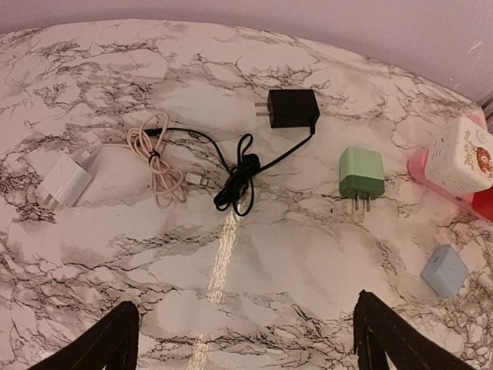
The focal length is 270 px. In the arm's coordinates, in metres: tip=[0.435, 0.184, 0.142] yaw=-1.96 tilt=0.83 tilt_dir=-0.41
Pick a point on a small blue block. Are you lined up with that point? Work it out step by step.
Small blue block: pixel (445, 271)
Where the gripper would land if lowered straight down: (238, 298)
Offset right in the image ≈ 0.205 m
Offset up in the image ≈ 0.003 m
Image right, in the arm's axes = (cos(yaw), sin(yaw)) = (cos(-1.96), sin(-1.96)) = (-0.379, -0.925)
Image up, in the arm's axes = (-sin(yaw), cos(yaw)) = (0.925, -0.379)
Move = offset right × image right + offset up × image up = 0.205 × (-0.379, -0.925) + 0.003 × (0.925, -0.379) = (-0.075, -0.191) m
Goal = tip + move = (0.435, 0.184) + (-0.075, -0.191) = (0.360, -0.007) m
Distance to move = √((-0.075)² + (-0.191)²) = 0.205 m
Lined up (within 0.02 m)? 0.205 ≥ 0.02, so no
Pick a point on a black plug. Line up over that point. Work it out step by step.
Black plug: pixel (293, 108)
Where the gripper would land if lowered straight down: (238, 298)
Offset right in the image ≈ 0.057 m
Offset up in the image ≈ 0.177 m
Image right, in the arm's axes = (cos(yaw), sin(yaw)) = (cos(-1.96), sin(-1.96)) = (-0.379, -0.925)
Image up, in the arm's axes = (-sin(yaw), cos(yaw)) = (0.925, -0.379)
Move = offset right × image right + offset up × image up = 0.057 × (-0.379, -0.925) + 0.177 × (0.925, -0.379) = (0.142, -0.120) m
Goal = tip + move = (0.435, 0.184) + (0.142, -0.120) = (0.577, 0.064) m
Distance to move = √(0.142² + (-0.120)²) = 0.186 m
Lined up before moving (within 0.02 m)? 0.186 ≥ 0.02, so no
